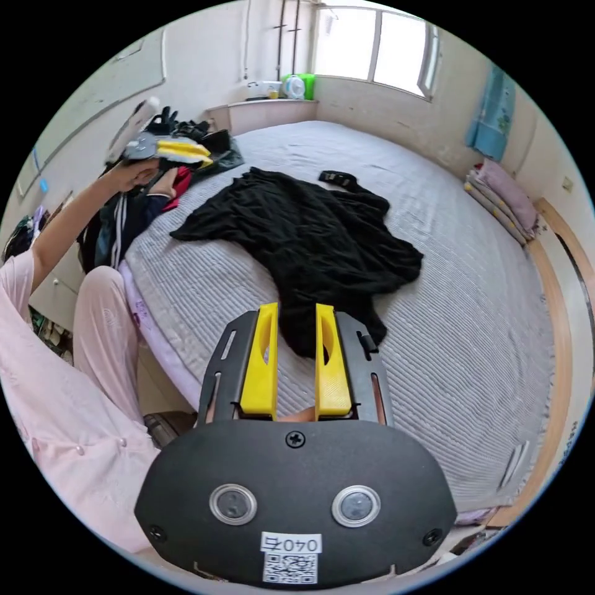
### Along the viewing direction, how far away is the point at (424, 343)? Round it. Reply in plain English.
Somewhere near 28 cm.

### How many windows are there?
One window

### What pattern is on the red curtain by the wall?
The hanging cloth is blue, not red.

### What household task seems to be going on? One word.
Laundry

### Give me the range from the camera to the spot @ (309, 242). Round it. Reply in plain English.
Roughly 36 cm from the viewpoint.

